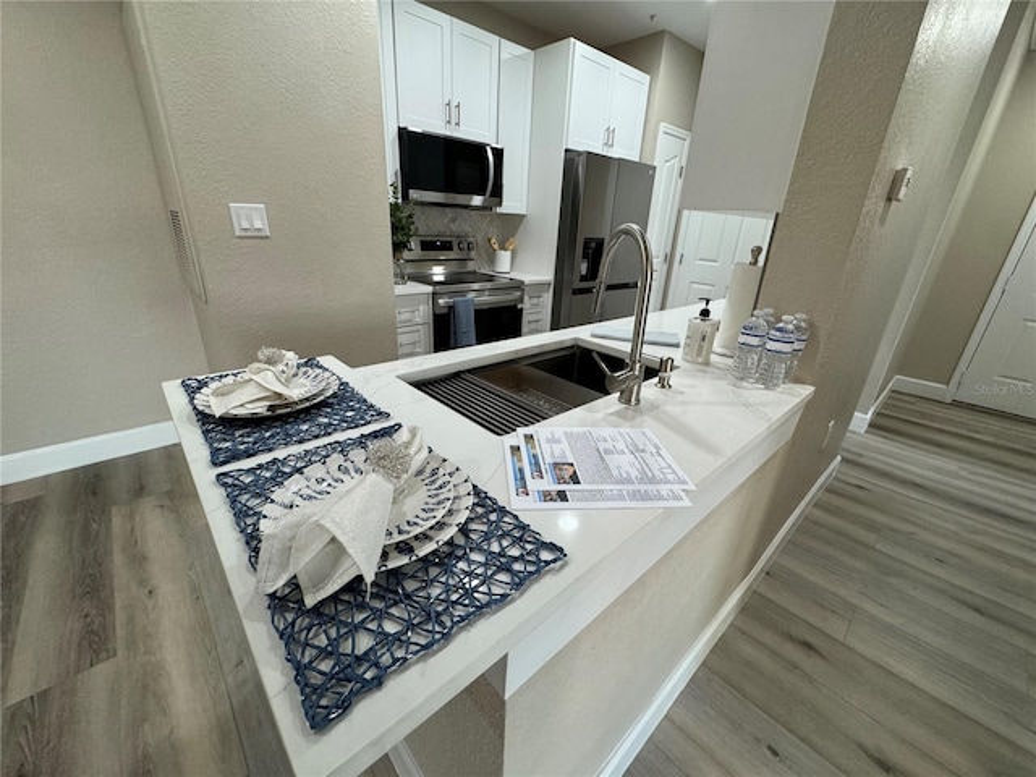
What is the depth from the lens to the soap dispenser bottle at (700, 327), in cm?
139.3
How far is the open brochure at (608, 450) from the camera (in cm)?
76.3
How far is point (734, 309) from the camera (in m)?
1.49
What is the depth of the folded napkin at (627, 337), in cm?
162.7
